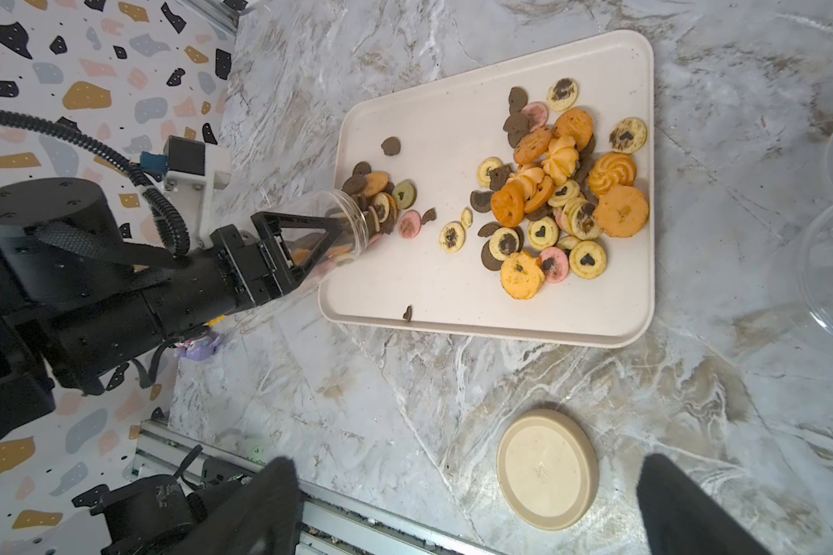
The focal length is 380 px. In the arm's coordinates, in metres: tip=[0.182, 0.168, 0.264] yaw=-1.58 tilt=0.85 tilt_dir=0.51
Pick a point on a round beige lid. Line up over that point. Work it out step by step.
Round beige lid: at (547, 465)
Spot straight below the gripper: (624, 399)
Gap right in the picture ≈ -0.061 m
Gap up in the picture ≈ -0.049 m
Picture right, in the arm's axes = (cos(yaw), sin(yaw)) = (cos(-1.58), sin(-1.58)) = (-0.009, -1.000)
Picture up, in the arm's axes = (-sin(yaw), cos(yaw)) = (1.000, -0.009)
Move = gap right * picture right + gap up * picture up = -0.061 * (-0.009, -1.000) + (-0.049) * (1.000, -0.009) = (-0.048, 0.061) m
New position = tip + move = (0.182, 0.168) + (-0.048, 0.061) = (0.134, 0.229) m
Length of the move = sqrt((-0.048)^2 + 0.061^2) = 0.078 m
Already lined up (within 0.02 m)? 0.078 >= 0.02, so no
